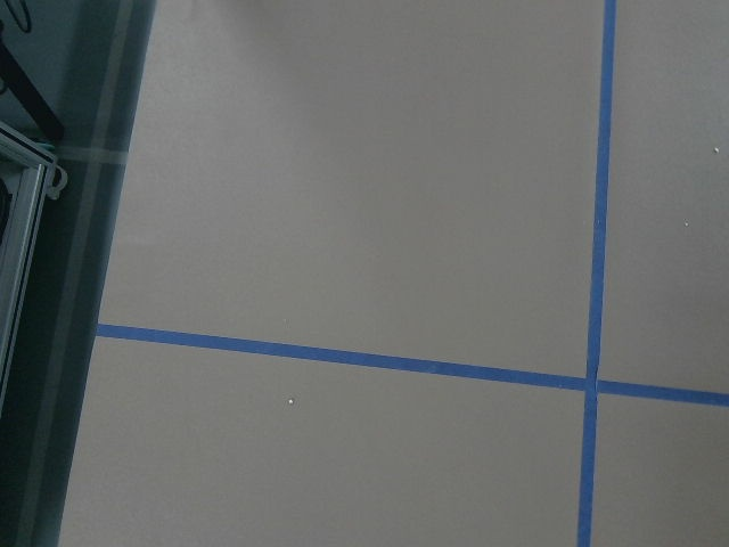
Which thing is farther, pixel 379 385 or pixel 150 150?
pixel 150 150

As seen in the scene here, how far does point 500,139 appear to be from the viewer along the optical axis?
0.44 m

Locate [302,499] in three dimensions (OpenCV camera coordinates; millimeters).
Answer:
(-48, 173, 408)

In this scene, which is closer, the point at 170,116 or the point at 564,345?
the point at 564,345

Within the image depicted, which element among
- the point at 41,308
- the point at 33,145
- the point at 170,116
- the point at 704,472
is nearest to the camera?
the point at 704,472

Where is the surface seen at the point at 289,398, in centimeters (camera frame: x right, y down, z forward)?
(-5.9, 9.7, 42.0)

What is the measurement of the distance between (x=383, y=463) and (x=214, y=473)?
0.13m

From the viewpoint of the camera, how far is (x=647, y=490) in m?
0.40

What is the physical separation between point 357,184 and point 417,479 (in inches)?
9.48

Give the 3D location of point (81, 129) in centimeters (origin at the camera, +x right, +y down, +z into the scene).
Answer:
(-68.9, -35.6, 128.4)

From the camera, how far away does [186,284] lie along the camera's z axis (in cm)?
43.5

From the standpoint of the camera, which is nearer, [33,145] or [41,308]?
[33,145]

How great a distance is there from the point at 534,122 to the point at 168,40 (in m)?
0.33

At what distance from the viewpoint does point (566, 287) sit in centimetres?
42.4

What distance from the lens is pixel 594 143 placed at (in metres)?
0.44

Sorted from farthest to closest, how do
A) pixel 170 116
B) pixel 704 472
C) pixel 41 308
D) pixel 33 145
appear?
pixel 41 308 > pixel 33 145 > pixel 170 116 > pixel 704 472

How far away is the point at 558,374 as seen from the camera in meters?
0.41

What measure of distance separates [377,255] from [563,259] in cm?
15.0

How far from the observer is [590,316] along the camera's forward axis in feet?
1.38

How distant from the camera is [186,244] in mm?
440

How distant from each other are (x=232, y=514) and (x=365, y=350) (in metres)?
0.16

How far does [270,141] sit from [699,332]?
38.1 centimetres

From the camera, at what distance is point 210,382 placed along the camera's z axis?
1.389 feet
